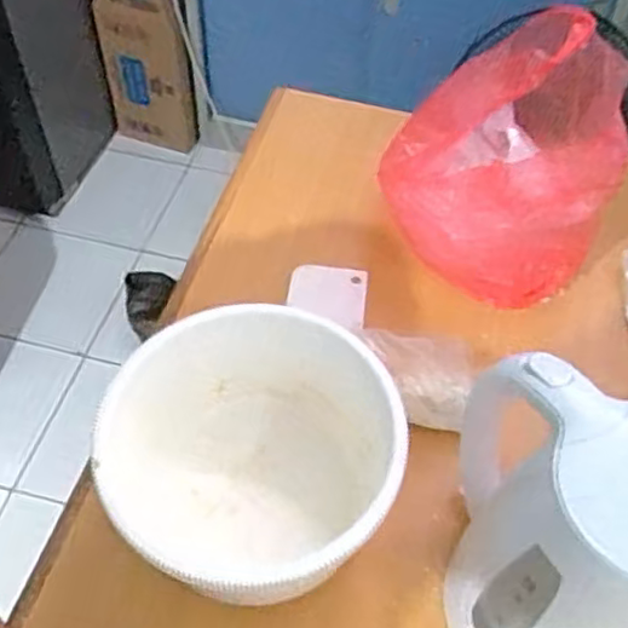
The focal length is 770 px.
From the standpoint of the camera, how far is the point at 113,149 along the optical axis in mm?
2099

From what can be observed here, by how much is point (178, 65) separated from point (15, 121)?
44.6cm

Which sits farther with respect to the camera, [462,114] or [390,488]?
[462,114]

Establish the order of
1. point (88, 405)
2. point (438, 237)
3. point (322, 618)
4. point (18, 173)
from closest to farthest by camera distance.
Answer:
point (322, 618)
point (438, 237)
point (88, 405)
point (18, 173)

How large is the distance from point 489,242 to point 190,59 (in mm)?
1444

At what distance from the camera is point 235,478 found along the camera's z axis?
2.029ft

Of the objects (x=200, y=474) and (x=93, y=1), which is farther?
(x=93, y=1)

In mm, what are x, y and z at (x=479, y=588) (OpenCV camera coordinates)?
(106, 176, 491)

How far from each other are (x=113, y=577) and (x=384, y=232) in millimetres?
396

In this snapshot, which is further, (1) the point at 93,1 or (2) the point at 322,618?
(1) the point at 93,1

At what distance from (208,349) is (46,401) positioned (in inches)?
43.35

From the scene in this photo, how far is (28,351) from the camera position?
1.623 metres

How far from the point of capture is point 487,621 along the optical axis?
49.2 cm

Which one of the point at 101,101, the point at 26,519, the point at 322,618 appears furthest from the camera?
the point at 101,101

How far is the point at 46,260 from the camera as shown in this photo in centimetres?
186.6

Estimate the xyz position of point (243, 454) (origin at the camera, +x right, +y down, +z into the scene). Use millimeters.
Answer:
(-57, 115, 629)

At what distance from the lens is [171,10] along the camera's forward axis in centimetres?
183.8

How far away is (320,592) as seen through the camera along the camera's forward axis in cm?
57.6

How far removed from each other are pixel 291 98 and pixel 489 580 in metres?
0.677

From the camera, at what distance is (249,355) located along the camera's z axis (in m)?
0.606

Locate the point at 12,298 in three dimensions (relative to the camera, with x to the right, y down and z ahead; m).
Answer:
(-0.751, -0.039, 1.924)

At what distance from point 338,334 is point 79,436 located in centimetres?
108.5

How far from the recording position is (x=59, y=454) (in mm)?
1483
